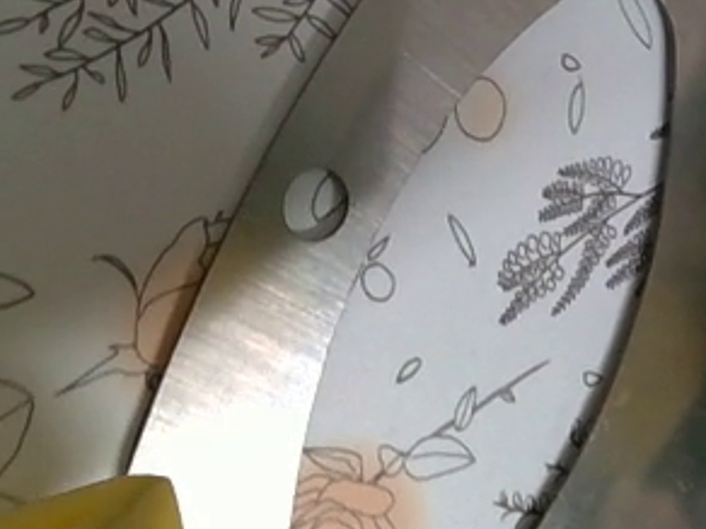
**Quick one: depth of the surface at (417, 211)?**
Depth: 12.8 cm.

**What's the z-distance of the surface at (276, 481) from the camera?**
Maybe 12.3 cm.

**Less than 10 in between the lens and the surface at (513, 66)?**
yep

